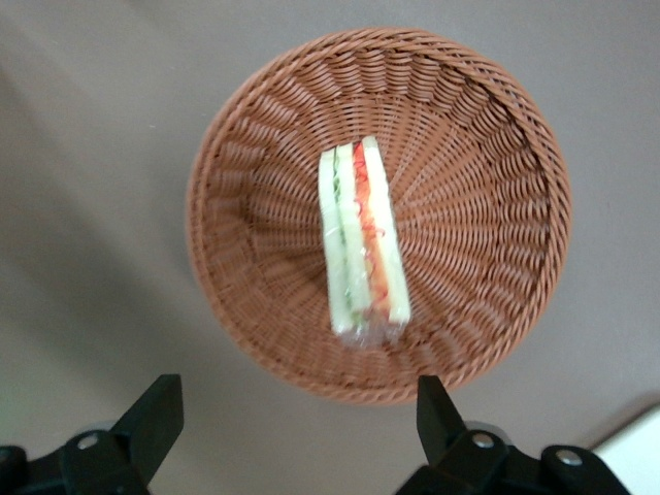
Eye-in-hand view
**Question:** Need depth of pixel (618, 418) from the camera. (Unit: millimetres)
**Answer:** 393mm

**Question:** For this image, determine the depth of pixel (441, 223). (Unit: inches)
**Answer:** 13in

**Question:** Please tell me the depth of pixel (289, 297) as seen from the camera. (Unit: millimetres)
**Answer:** 370mm

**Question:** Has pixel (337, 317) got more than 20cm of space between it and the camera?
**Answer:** yes

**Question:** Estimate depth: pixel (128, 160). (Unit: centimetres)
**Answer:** 36cm

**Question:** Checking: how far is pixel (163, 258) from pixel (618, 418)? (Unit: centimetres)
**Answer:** 47cm

